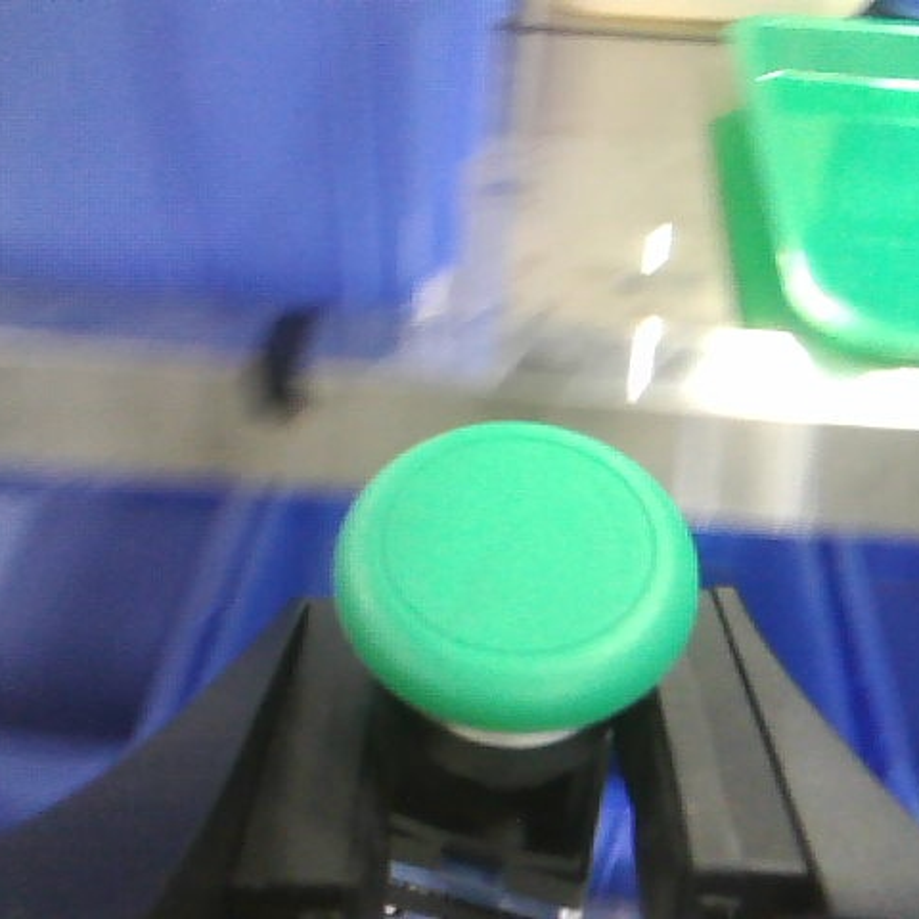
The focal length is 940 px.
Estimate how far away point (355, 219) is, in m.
0.329
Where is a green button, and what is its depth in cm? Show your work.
Position in the image: (517, 565)
Edges: (337, 585), (696, 568)
Apparent size = √((696 - 337)² + (585 - 568)²) = 359 px
True size ≈ 3.4 cm
Depth = focal length · true size / apparent size = 940 · 3.4 / 359 = 8.9 cm
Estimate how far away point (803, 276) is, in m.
0.357
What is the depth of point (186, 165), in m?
0.319
